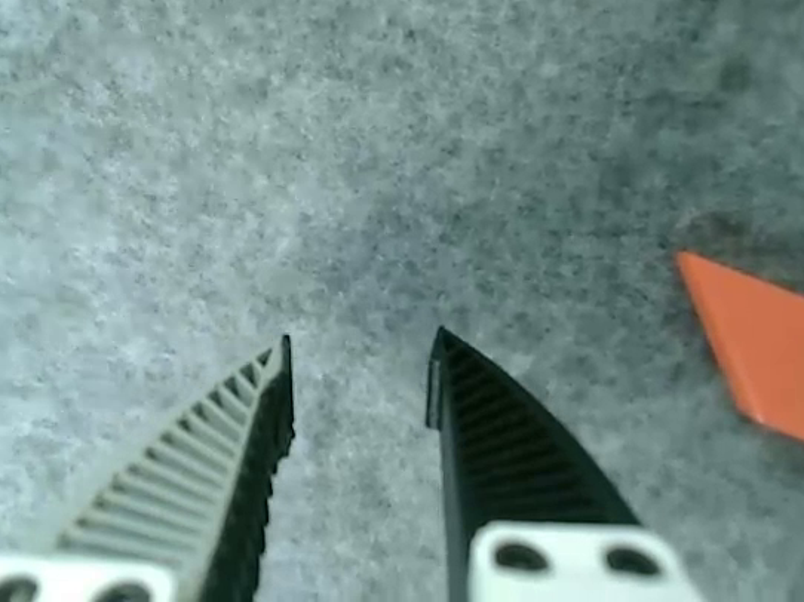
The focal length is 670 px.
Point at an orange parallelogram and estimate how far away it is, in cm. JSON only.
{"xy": [776, 358], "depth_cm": 12.4}
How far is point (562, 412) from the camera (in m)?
0.14
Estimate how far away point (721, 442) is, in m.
0.14
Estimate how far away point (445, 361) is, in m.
0.11
